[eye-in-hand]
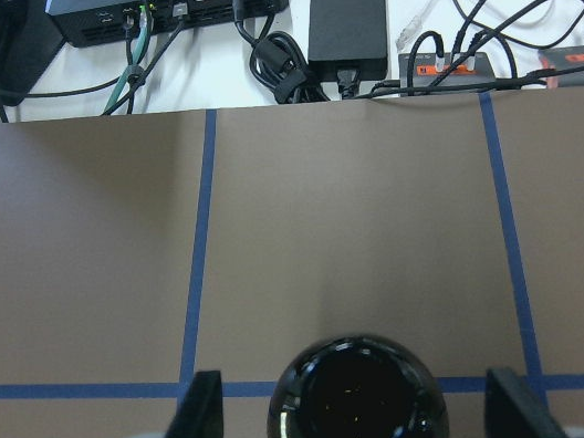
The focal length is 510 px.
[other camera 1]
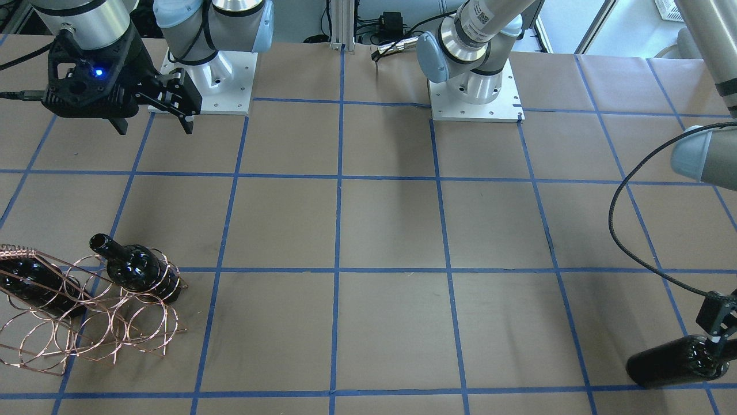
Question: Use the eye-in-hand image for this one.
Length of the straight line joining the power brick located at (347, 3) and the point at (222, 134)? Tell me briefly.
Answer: Best guess: 8.7 inches.

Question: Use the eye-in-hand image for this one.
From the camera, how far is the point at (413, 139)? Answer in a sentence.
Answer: The depth is 16.7 inches.

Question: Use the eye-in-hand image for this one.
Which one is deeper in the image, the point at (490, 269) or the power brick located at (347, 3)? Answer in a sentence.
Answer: The power brick located at (347, 3), it's more distant.

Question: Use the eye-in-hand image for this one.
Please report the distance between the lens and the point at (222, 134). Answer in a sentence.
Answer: The depth is 17.7 inches.

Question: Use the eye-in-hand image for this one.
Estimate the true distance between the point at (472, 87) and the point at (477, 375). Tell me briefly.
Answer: Around 9.0 inches, point to point.

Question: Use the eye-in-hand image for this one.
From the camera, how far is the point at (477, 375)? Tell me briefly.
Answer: Maybe 13.6 inches.

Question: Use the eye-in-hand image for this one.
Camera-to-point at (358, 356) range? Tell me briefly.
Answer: Looks like 7.7 inches.

